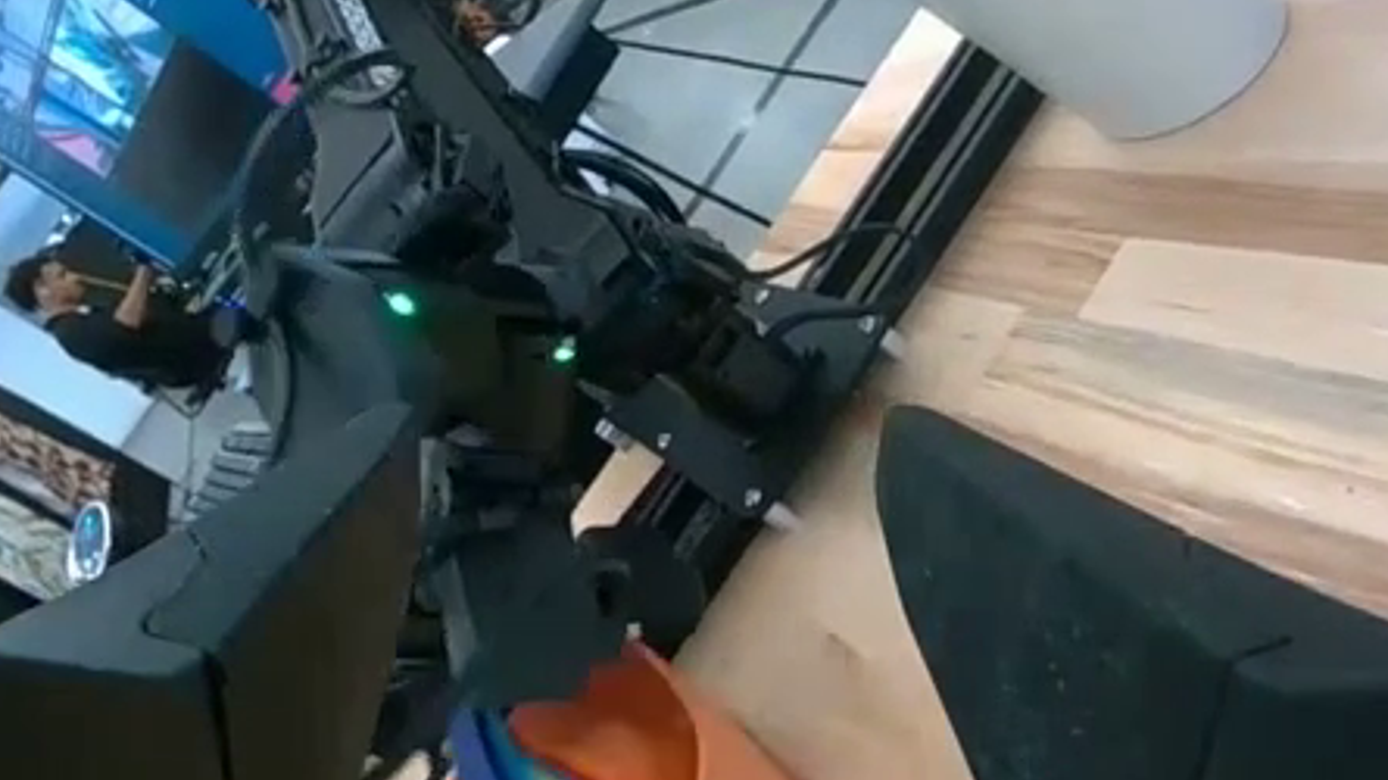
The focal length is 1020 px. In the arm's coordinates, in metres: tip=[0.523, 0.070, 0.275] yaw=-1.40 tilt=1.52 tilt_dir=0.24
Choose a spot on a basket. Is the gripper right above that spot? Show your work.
Basket: at (625, 725)
Spot straight below the gripper: below the image
Offset right in the image ≈ -0.221 m
Offset up in the image ≈ 0.217 m
Image right, in the arm's axes = (cos(yaw), sin(yaw)) = (cos(-1.40), sin(-1.40)) = (0.170, -0.985)
Image up, in the arm's axes = (-sin(yaw), cos(yaw)) = (0.985, 0.170)
Move = offset right × image right + offset up × image up = -0.221 × (0.170, -0.985) + 0.217 × (0.985, 0.170) = (0.176, 0.255) m
Target = tip + move = (0.523, 0.070) + (0.176, 0.255) = (0.699, 0.325) m
Distance to move = √(0.176² + 0.255²) = 0.310 m
Lined up (within 0.02 m)? 0.310 ≥ 0.02, so no
